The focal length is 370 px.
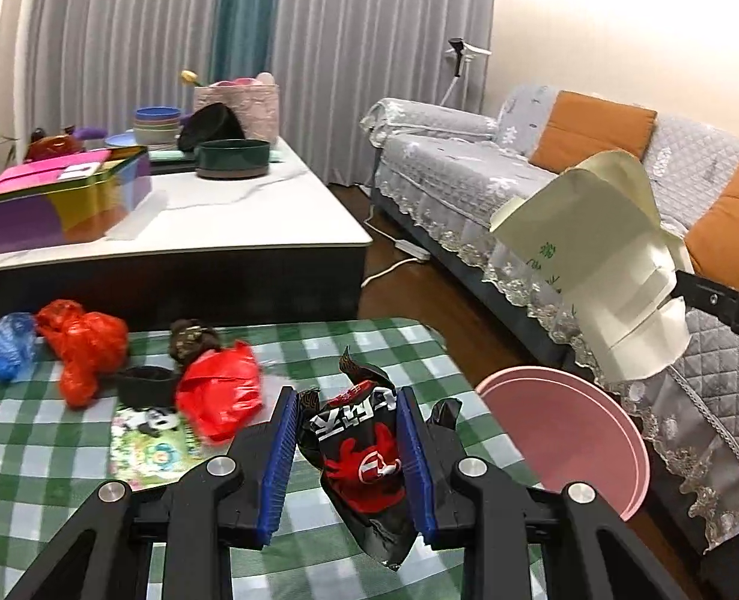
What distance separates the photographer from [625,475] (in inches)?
13.39

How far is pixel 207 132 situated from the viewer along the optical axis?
64.7 cm

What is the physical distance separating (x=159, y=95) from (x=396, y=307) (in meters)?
1.77

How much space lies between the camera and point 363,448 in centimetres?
10.9

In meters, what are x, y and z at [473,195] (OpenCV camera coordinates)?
(0.310, -0.310, 1.043)

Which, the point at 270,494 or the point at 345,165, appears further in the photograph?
the point at 345,165

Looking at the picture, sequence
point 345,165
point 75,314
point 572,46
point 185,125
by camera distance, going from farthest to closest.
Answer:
point 345,165 → point 572,46 → point 185,125 → point 75,314

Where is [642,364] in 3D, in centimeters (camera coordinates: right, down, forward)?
(16.4, 3.8, 17.5)

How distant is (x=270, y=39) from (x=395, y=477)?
2.24m

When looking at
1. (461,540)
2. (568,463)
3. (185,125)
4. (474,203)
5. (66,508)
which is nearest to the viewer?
(461,540)

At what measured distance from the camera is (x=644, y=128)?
0.98 metres

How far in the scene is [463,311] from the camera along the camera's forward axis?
1.12m

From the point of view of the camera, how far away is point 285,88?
185.6cm

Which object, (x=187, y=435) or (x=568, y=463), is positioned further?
(x=568, y=463)

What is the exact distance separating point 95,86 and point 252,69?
93.9cm

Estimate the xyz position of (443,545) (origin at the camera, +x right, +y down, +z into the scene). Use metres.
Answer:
(0.016, 0.051, 0.064)

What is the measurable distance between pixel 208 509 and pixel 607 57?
1.96m

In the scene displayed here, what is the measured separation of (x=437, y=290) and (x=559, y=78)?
4.567 ft

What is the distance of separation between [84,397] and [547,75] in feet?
7.30

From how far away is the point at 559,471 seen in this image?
468 mm

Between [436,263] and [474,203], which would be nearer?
[474,203]

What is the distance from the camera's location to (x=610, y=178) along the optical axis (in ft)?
0.55

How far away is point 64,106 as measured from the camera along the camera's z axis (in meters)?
1.35
